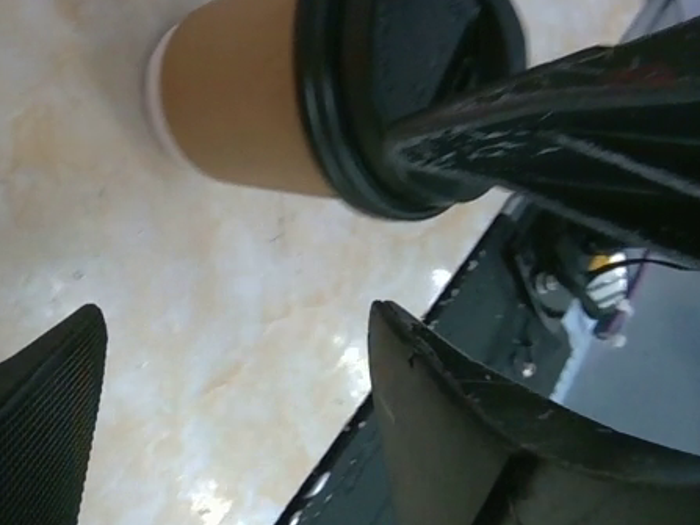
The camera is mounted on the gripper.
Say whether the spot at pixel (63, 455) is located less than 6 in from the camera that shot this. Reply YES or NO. YES.
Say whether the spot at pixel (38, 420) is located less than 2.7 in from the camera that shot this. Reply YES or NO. NO.
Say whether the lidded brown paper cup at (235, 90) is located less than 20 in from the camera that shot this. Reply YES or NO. YES.
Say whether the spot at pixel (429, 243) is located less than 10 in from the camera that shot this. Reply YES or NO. NO.
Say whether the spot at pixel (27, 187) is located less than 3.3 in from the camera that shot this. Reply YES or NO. NO.
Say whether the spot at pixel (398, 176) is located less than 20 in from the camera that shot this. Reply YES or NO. YES.
